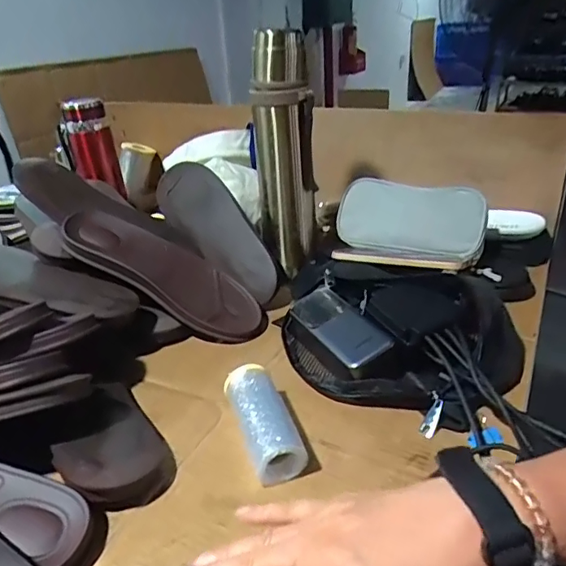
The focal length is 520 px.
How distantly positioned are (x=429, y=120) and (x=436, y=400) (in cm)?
43.1

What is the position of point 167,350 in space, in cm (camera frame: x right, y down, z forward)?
(-13.6, 7.9, 60.5)

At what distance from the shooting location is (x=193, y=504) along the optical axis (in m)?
0.406

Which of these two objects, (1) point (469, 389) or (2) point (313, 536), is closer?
(2) point (313, 536)

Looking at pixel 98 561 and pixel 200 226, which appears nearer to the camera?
pixel 98 561

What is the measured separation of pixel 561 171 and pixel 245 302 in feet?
1.721

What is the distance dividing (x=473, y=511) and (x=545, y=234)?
0.577m

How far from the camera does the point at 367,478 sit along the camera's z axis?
1.396 feet

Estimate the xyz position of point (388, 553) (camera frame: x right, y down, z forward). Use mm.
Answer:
(54, 138, 264)

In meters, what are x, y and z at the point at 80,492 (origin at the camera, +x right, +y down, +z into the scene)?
(-0.155, 0.161, 0.396)

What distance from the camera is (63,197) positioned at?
649 mm

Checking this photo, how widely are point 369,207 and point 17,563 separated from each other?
58.6cm

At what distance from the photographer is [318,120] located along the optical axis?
33.16 inches

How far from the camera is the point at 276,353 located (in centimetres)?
57.8

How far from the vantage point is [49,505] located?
1.263ft

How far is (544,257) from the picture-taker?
2.452 ft

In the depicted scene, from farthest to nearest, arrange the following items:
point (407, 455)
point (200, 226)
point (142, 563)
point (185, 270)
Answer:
1. point (200, 226)
2. point (185, 270)
3. point (407, 455)
4. point (142, 563)

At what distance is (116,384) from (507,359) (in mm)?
393

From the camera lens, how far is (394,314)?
0.517 metres

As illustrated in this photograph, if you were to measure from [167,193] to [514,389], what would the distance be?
0.528 meters

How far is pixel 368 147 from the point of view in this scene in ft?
2.730

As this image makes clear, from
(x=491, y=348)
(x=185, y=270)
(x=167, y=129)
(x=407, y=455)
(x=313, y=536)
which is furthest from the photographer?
(x=167, y=129)

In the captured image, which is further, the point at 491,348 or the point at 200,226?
the point at 200,226
